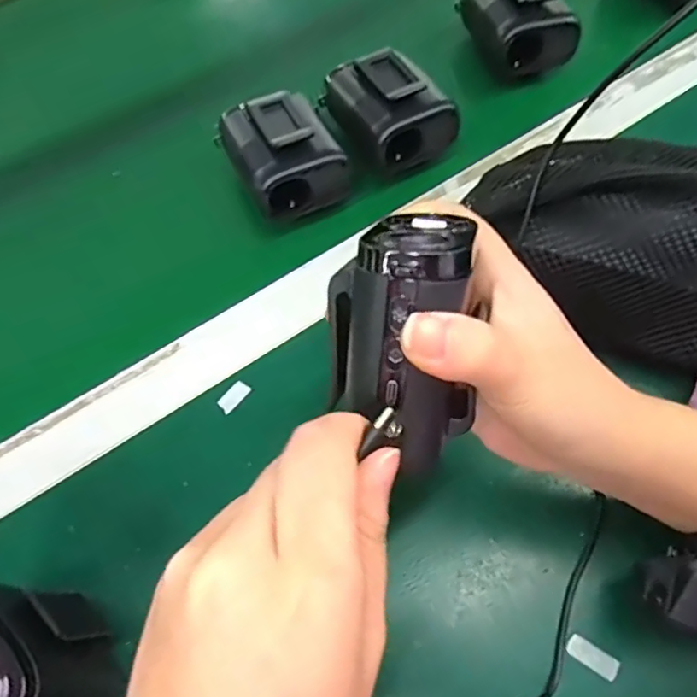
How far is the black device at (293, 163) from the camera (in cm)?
37.3
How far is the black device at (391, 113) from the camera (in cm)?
39.3
